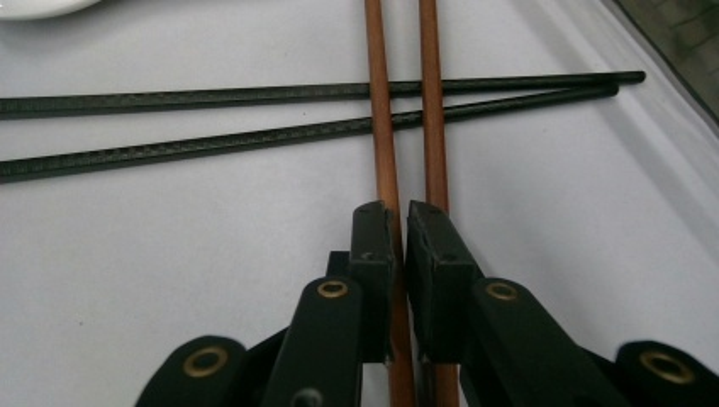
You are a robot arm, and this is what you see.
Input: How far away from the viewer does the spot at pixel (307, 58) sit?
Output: 132 millimeters.
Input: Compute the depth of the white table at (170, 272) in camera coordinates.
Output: 114 millimeters.
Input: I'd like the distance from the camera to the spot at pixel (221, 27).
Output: 136 millimeters.
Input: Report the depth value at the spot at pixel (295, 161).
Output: 122 millimeters.
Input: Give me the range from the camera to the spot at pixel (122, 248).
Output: 116 millimeters.
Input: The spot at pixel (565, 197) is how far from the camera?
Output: 119 millimeters.
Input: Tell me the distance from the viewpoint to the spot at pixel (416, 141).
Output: 125 millimeters.
